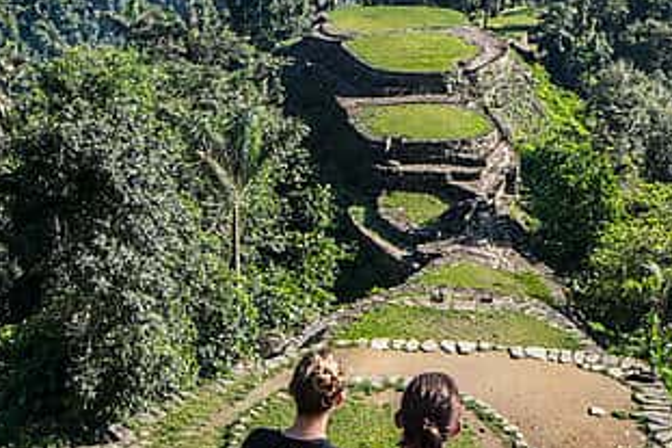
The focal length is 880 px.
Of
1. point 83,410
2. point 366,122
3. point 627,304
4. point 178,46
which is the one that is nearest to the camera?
point 83,410

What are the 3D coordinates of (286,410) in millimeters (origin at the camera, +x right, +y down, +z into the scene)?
(-554, 2082, 9694)

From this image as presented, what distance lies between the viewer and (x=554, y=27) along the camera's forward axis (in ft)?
119

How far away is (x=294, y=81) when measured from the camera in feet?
99.9

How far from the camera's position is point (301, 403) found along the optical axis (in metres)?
3.31

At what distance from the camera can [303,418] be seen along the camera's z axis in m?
3.34

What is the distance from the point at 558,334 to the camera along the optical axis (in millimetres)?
12661

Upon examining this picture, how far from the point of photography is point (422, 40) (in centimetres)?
3030

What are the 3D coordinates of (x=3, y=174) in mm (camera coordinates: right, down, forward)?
(-4468, -685, 11443)

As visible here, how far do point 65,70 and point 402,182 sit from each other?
850 cm

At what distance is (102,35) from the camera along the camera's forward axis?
69.6 metres

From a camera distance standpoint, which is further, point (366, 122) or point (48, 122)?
point (366, 122)

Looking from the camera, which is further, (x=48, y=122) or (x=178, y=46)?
(x=178, y=46)

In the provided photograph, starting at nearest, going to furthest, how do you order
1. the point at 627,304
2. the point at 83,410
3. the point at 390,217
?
the point at 83,410
the point at 627,304
the point at 390,217

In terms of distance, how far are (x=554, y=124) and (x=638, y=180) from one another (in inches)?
247

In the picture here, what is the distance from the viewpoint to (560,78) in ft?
115

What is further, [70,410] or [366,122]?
[366,122]

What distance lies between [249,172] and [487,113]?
1186 centimetres

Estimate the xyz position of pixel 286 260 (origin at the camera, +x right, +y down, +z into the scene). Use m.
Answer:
(-1.07, 0.78, 18.62)

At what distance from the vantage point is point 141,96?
54.7 feet

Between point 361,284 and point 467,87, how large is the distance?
1005 cm

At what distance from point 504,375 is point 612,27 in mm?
31303

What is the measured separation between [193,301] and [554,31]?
2803cm
